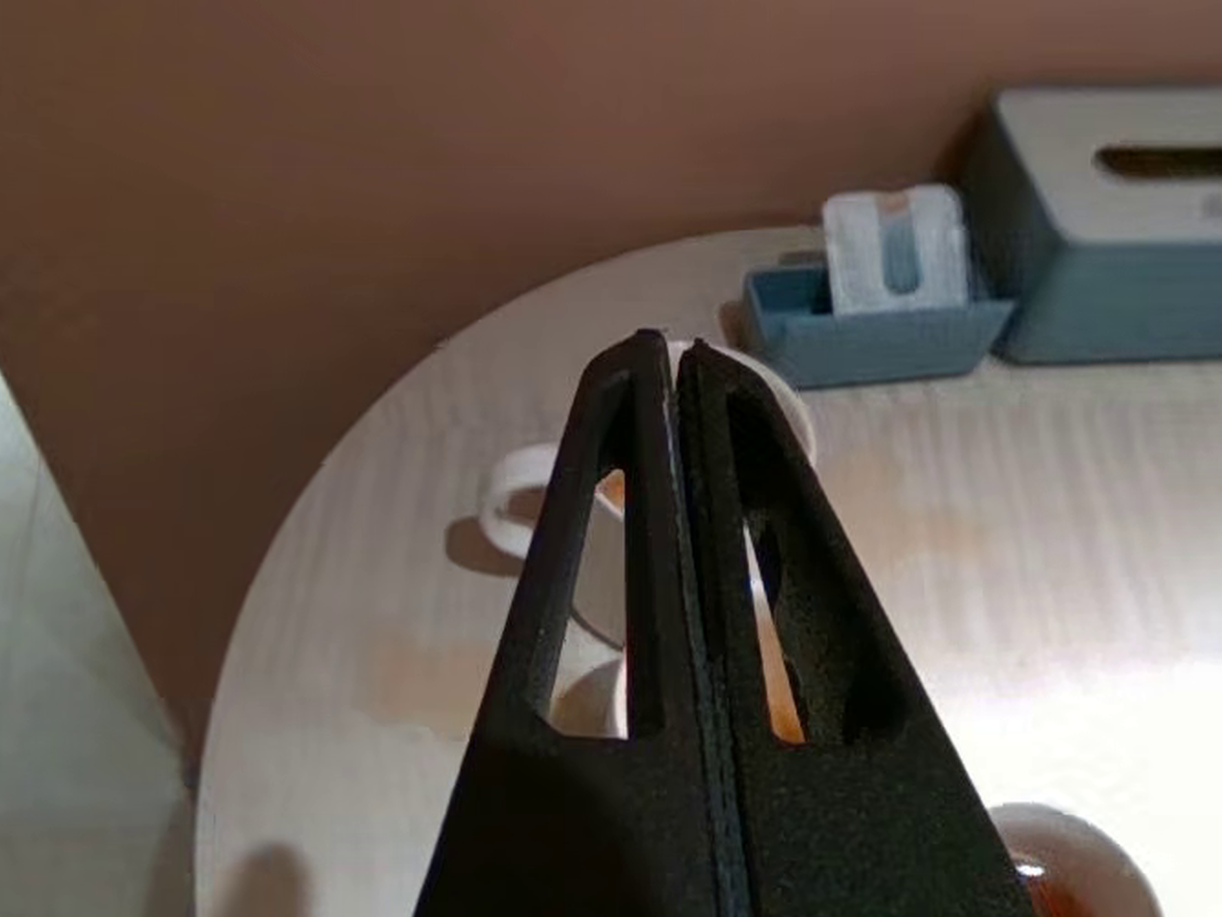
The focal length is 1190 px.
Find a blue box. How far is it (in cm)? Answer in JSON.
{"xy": [1177, 212], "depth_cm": 55.5}
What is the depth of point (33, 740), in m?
1.257
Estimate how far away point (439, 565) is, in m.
0.523
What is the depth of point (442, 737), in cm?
47.6
